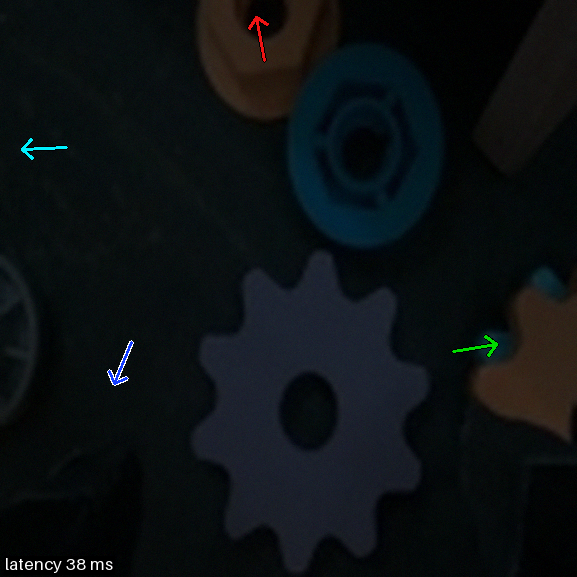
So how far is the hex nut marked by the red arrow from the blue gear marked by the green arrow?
3.0 inches

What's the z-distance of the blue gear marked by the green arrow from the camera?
6.4 inches

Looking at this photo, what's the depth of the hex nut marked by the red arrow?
7.1 inches

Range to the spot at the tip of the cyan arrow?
7.1 inches

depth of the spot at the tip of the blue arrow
6.9 inches

